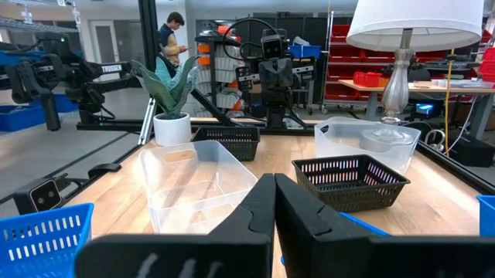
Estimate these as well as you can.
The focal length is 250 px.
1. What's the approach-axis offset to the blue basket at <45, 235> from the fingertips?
0.144 m
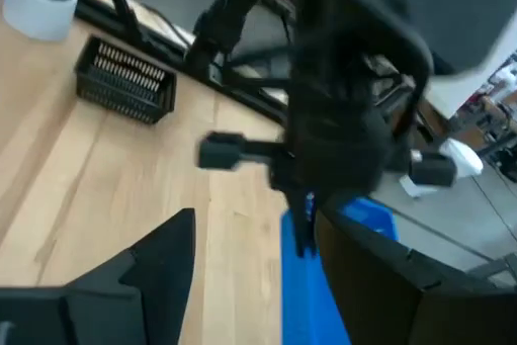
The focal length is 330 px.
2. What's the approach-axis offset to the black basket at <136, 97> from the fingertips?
0.399 m
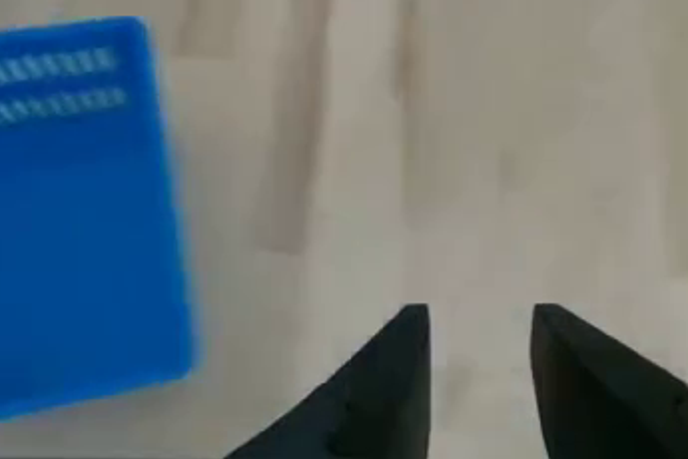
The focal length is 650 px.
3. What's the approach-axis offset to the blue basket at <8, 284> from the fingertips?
0.158 m
